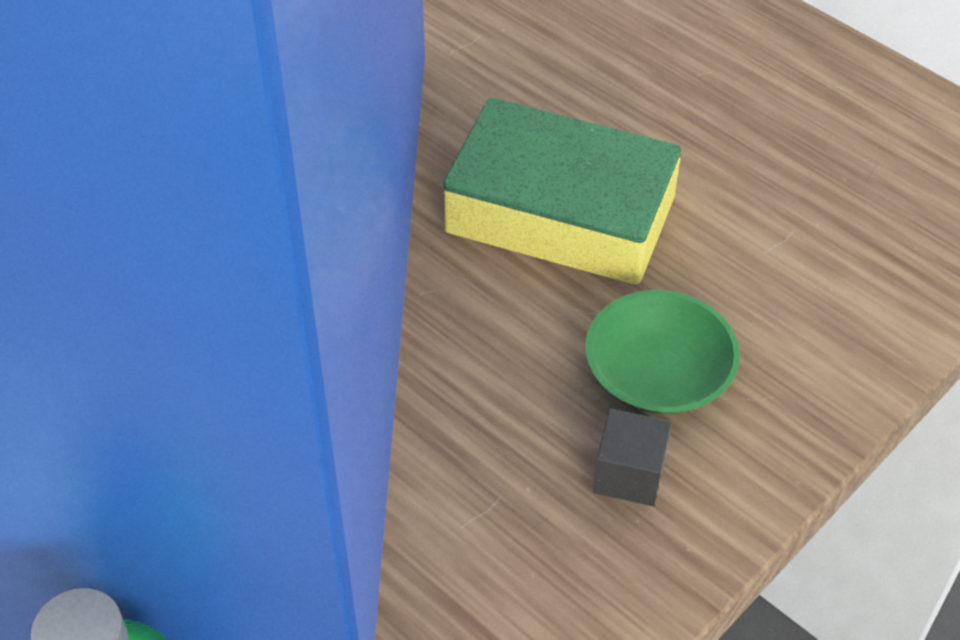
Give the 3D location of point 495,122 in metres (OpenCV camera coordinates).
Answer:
(0.009, -0.110, 0.825)

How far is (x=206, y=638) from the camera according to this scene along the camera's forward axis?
0.587m

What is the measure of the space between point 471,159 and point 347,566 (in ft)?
1.035

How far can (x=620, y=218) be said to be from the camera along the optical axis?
2.558ft

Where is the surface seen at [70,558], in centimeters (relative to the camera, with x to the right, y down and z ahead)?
(-14.9, 8.7, 54.0)

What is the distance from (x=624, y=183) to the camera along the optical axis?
79.6 cm

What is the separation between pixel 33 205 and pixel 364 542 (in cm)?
25.8

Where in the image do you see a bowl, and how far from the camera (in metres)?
(662, 351), 0.770 metres

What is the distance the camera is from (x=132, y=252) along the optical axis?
16.00 inches

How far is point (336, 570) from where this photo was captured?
1.776 feet

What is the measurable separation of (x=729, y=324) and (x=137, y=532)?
13.77 inches

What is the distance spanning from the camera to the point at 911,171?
0.857 m

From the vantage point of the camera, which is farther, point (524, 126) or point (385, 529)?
point (524, 126)

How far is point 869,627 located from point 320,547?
924 mm

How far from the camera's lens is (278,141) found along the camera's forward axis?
0.380 metres

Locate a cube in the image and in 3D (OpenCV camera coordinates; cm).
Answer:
(631,457), at (7.1, 6.5, 69.7)

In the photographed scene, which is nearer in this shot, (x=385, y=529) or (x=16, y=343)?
(x=16, y=343)

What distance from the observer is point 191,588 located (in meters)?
0.555

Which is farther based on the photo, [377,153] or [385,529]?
[385,529]
